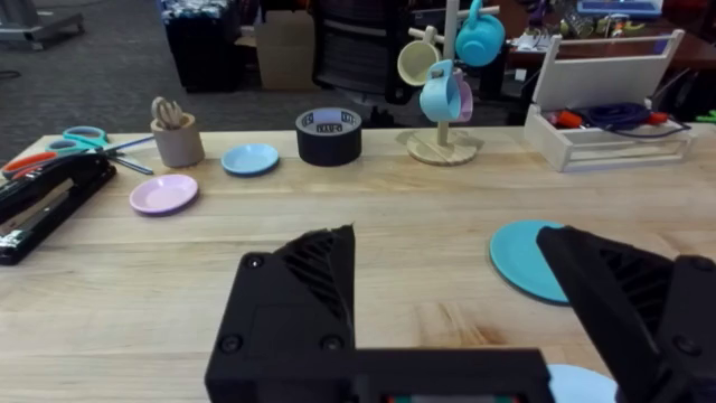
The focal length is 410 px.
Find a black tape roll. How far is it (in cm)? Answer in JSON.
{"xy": [329, 124], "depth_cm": 58.5}
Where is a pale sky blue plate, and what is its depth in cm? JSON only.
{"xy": [252, 158], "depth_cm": 58.7}
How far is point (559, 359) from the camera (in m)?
0.325
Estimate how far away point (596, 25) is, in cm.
143.4
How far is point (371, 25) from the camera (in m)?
1.425
